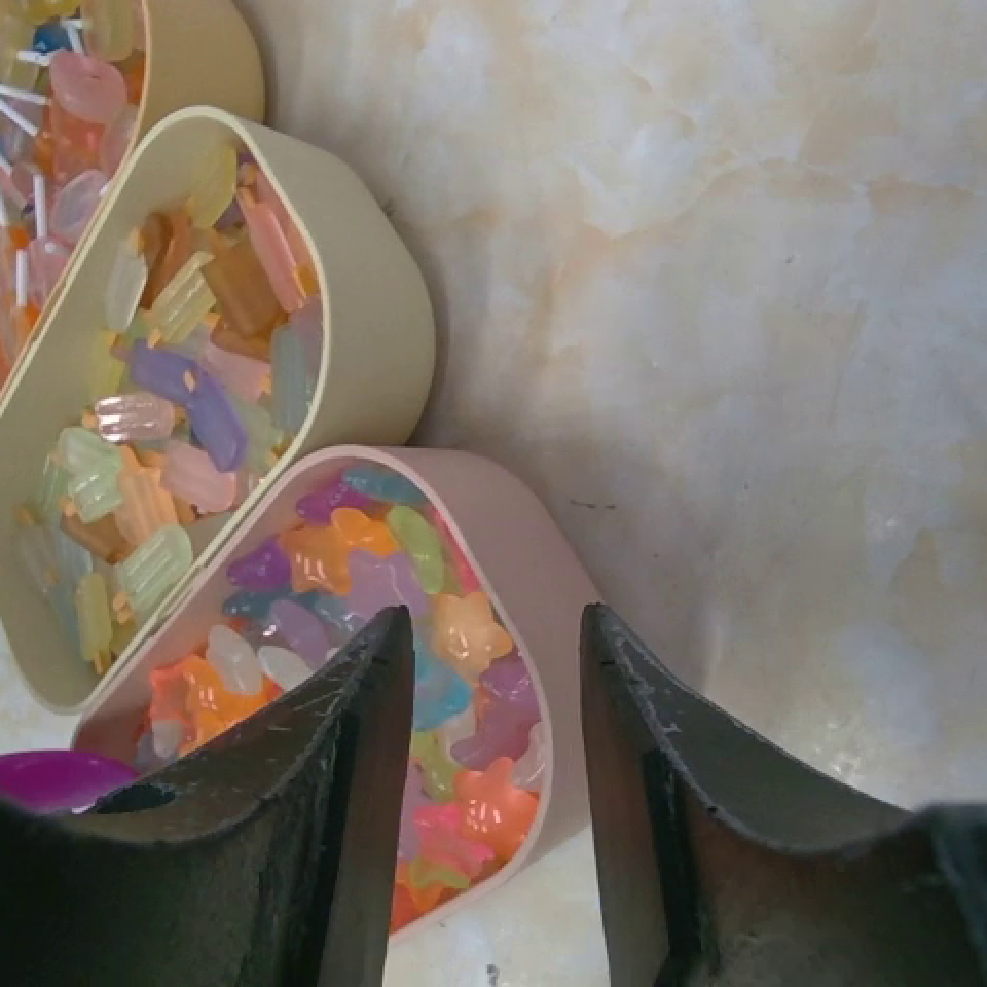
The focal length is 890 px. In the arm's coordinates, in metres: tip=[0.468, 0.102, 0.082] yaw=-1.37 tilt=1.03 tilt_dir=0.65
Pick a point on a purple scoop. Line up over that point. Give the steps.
Purple scoop: pixel (44, 780)
Spot straight below the gripper: (661, 594)
Error right in the image: about -0.155 m
Error up in the image: about -0.055 m
Image right, in the arm's axes = (cos(yaw), sin(yaw)) = (cos(-1.37), sin(-1.37)) = (0.199, -0.980)
Image up, in the arm's axes = (-sin(yaw), cos(yaw)) = (0.980, 0.199)
Move = error right * image right + error up * image up = -0.155 * (0.199, -0.980) + (-0.055) * (0.980, 0.199) = (-0.085, 0.141) m
New position = tip + move = (0.468, 0.102) + (-0.085, 0.141) = (0.383, 0.243) m
Length of the move = sqrt((-0.085)^2 + 0.141^2) = 0.165 m
Already lined up (within 0.02 m)? 0.165 >= 0.02, so no
